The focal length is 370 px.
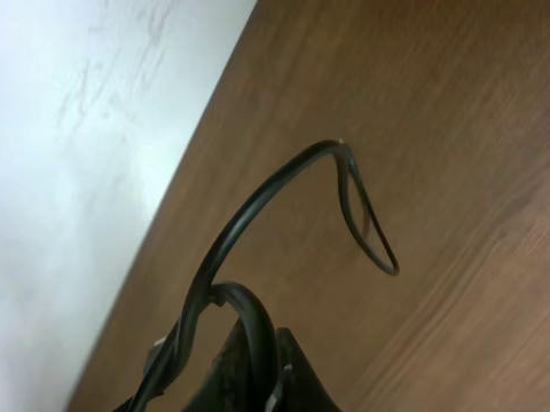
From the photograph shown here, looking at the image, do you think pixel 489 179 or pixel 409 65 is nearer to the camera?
pixel 489 179

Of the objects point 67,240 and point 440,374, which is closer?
point 440,374

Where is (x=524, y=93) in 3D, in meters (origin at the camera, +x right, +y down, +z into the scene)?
(0.255, -0.116, 0.382)

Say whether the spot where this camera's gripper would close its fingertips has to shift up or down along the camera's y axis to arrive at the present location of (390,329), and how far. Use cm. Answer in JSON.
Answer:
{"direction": "down", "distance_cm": 10.9}

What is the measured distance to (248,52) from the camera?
1.735ft

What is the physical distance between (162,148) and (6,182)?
20.1cm

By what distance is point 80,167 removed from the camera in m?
0.440

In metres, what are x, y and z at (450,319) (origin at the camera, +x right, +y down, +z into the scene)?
(0.191, 0.124, 0.406)

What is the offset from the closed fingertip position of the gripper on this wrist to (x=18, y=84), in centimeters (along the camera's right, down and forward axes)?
(-23.7, -14.8, 24.4)

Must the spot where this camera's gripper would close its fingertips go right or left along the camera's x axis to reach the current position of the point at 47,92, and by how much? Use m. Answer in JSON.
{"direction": "left", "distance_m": 0.224}

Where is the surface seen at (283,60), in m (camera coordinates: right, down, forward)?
(0.012, -0.198, 0.504)

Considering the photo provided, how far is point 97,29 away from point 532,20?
17.42 inches

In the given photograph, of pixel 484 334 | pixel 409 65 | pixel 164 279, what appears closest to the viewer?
pixel 484 334

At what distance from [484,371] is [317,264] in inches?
8.25

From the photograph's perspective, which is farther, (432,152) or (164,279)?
(164,279)

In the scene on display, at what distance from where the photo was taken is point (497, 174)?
39.1 centimetres

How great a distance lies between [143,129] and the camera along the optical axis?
1.594 ft

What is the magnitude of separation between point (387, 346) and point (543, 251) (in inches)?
7.51

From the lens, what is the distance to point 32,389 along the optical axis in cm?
58.2

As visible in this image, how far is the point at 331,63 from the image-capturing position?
47.4cm

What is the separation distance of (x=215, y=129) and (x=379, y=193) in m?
0.257

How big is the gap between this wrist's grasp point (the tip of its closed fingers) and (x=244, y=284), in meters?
0.434

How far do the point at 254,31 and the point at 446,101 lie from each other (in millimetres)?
278

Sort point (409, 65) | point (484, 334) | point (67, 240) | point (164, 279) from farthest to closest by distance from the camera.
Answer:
point (164, 279) → point (67, 240) → point (409, 65) → point (484, 334)

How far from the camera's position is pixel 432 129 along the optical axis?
42.0cm

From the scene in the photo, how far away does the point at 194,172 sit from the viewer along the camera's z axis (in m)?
0.565

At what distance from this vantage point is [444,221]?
412 mm
